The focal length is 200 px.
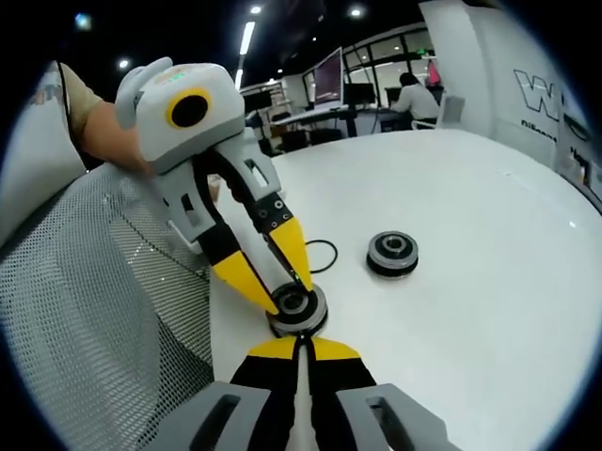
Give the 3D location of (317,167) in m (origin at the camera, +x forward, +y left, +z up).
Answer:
(0.395, -0.029, 0.150)

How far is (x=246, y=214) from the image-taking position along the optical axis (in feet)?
0.94

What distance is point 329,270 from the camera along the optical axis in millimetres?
168

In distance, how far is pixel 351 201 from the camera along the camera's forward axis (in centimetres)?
25.4

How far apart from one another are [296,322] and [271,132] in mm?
3821

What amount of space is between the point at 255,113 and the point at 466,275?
137.86 inches

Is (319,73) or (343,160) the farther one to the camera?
(319,73)

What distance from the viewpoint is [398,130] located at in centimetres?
163.5

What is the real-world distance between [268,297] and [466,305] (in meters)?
0.14

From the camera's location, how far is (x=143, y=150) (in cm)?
8.3

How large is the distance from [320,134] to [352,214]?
2.40m

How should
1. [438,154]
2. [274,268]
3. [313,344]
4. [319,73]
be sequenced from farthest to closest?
[319,73]
[438,154]
[274,268]
[313,344]

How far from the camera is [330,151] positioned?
1.606 ft

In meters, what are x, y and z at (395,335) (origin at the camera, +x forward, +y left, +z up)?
(0.108, -0.060, -0.063)

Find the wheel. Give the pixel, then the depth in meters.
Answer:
[298,304], 0.124 meters

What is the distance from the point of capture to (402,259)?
13.5cm

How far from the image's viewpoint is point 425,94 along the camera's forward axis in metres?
1.24

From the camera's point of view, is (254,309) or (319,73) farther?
(319,73)

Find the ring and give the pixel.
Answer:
[319,315]
